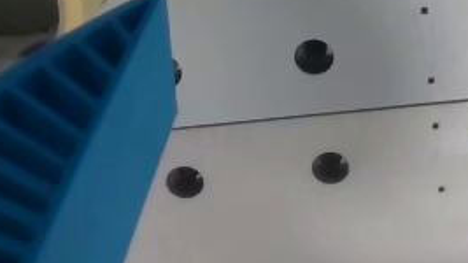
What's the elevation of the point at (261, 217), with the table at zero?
0.0 inches
